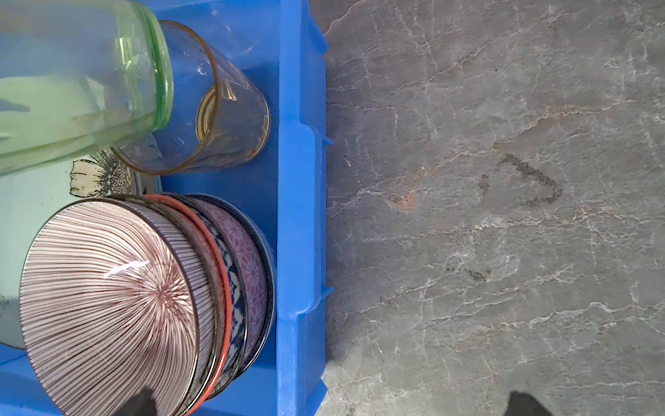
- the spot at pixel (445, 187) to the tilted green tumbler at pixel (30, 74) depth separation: 5.6 inches.
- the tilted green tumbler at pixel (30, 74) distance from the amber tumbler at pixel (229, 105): 4.2 inches.
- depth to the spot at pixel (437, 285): 11.1 inches.
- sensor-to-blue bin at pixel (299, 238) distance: 8.1 inches.
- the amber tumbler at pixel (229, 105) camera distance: 9.2 inches.
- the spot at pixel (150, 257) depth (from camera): 9.6 inches.
